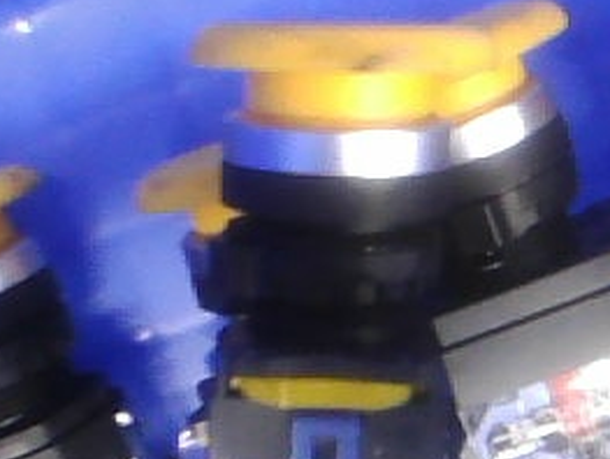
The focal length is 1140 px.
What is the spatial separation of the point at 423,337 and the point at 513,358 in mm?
36

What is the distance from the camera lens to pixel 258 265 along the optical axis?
13.5 cm

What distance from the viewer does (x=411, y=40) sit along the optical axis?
0.413ft

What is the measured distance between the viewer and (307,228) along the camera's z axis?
0.133m

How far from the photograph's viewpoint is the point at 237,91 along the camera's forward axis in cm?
19.0

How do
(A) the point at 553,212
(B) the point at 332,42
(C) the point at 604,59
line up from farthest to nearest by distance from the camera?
(C) the point at 604,59 > (A) the point at 553,212 > (B) the point at 332,42

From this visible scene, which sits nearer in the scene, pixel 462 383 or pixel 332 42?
pixel 332 42

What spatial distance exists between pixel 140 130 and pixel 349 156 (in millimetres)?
71

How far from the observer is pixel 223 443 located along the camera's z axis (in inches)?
5.29

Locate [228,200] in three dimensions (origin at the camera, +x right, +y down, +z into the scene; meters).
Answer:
(-0.009, -0.004, 0.141)

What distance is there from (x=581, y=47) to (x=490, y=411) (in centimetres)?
6.1

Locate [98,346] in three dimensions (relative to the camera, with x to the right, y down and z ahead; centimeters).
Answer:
(-3.5, 2.0, 19.4)

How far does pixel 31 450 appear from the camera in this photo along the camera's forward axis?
0.555 feet

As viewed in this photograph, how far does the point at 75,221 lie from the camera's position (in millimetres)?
192

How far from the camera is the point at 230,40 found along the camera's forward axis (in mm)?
132

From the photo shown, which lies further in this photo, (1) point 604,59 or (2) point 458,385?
(1) point 604,59

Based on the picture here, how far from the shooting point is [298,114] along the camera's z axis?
0.430 feet

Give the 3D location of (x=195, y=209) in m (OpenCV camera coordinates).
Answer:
(-0.015, -0.003, 0.159)

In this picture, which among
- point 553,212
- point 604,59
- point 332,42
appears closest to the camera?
point 332,42

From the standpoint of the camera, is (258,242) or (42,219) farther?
(42,219)

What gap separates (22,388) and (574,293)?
0.268 ft
